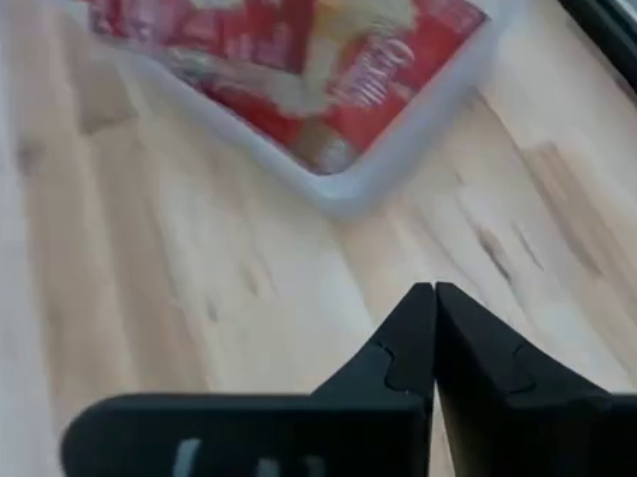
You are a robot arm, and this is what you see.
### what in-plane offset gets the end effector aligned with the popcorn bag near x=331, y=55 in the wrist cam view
0.041 m to the left / 0.055 m up

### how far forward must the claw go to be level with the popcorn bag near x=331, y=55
0.163 m

